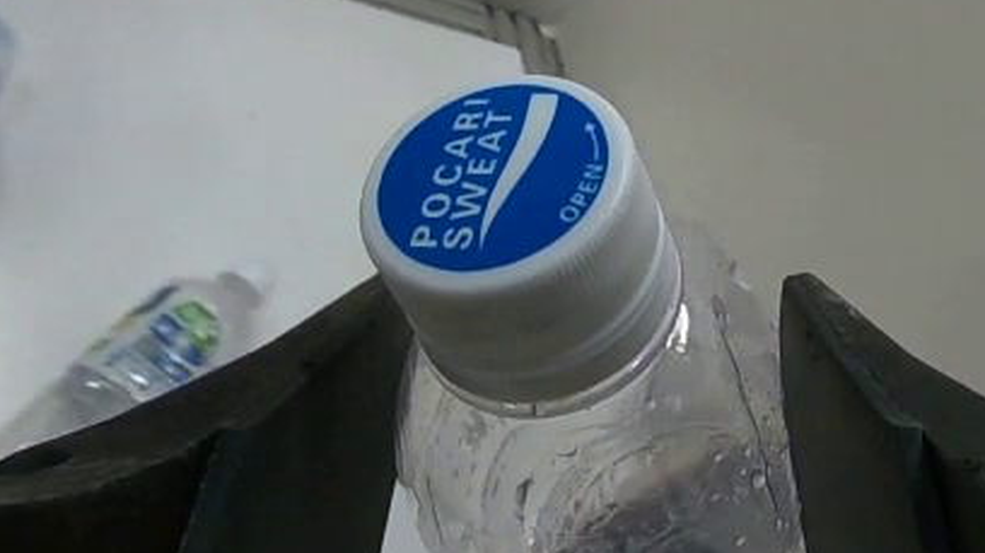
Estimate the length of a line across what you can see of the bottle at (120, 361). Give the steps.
Physical size ≈ 16.9 cm
Edge pixels: (17, 414), (269, 287)
Size in pixels = √((269 - 17)² + (414 - 287)²) = 282 px
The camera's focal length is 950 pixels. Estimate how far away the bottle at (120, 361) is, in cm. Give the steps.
Depth = focal length × physical size / size in pixels = 950 × 16.9 / 282 = 56.9 cm
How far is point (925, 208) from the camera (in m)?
0.65
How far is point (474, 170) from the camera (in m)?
0.11
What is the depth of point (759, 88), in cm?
79.4
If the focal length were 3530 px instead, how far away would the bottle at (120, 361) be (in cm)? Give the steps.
Depth = focal length × physical size / size in pixels = 3530 × 16.9 / 282 = 211.5 cm
